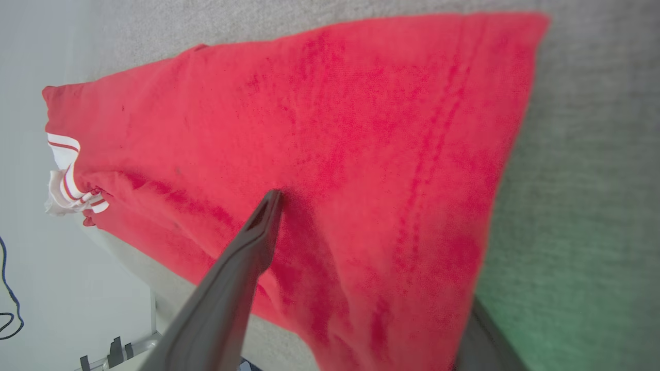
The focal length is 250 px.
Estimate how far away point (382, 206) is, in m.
0.083
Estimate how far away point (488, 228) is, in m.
0.068
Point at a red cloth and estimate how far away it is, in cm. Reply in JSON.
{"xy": [356, 114], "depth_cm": 8.5}
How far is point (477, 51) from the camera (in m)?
0.064
